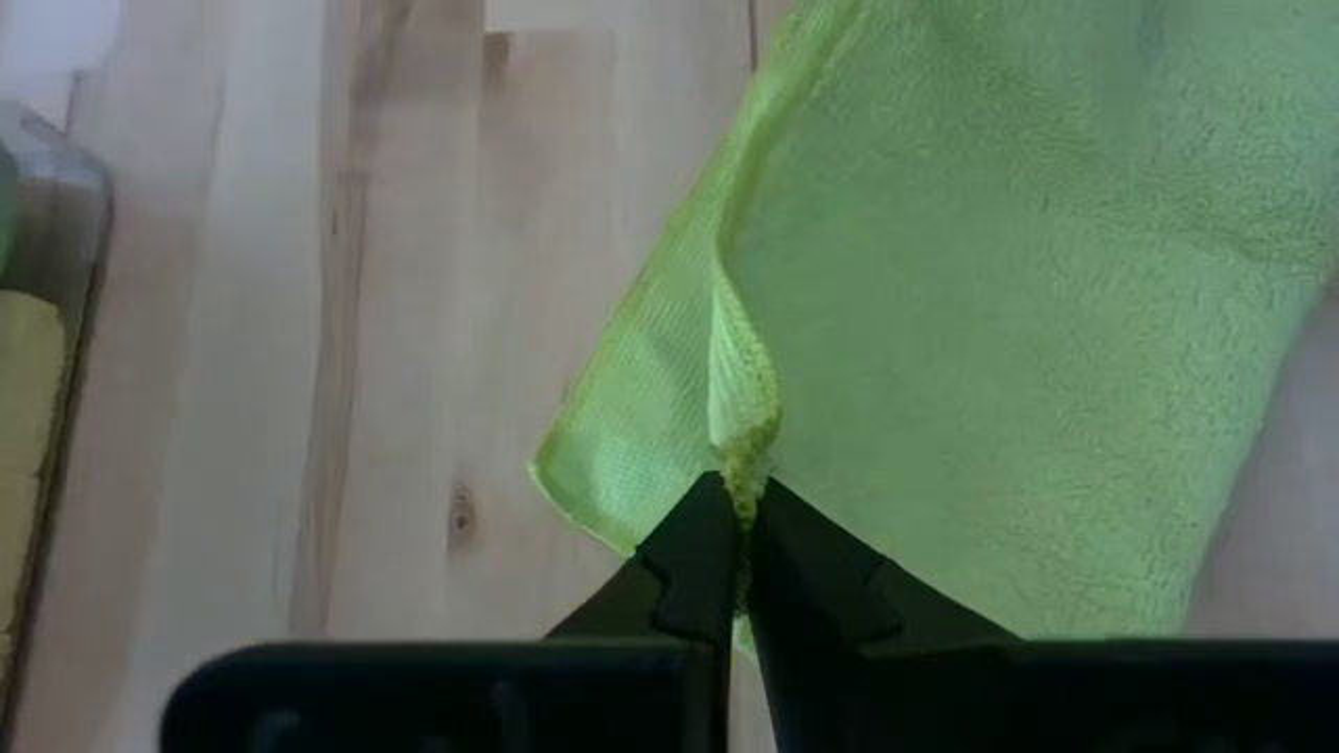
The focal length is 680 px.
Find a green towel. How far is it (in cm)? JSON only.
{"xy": [992, 260], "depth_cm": 17.8}
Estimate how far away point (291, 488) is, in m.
0.190
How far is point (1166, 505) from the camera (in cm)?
16.2
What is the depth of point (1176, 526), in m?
0.161
